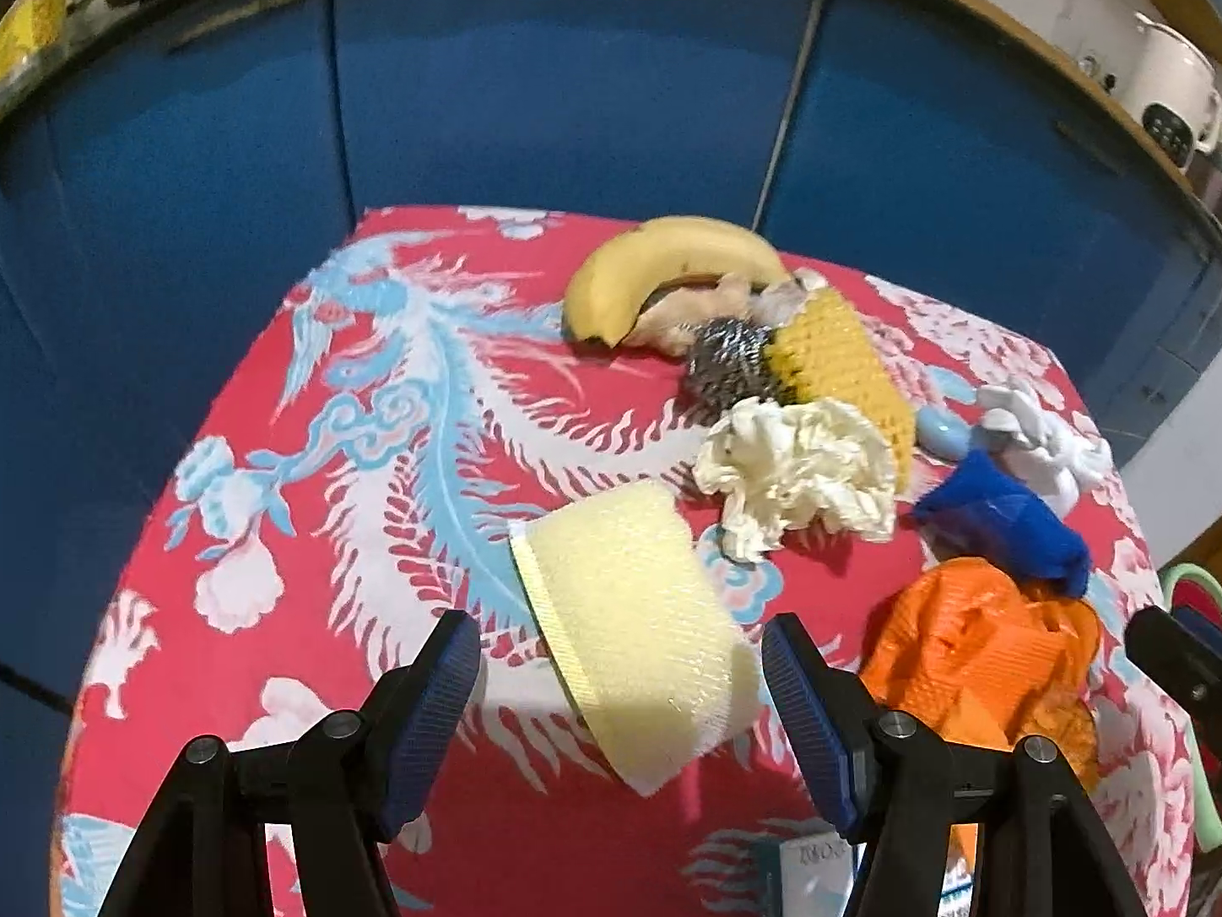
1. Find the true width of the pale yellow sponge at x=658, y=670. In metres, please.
0.051 m or so.
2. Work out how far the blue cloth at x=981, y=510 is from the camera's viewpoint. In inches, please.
Depth: 6.6 in.
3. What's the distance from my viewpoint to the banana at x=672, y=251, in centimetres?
Roughly 25.5 cm.
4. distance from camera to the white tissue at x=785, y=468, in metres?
Estimated at 0.163 m.
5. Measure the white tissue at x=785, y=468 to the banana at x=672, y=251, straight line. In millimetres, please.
I get 152 mm.
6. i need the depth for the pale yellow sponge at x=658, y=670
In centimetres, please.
Around 13.5 cm.
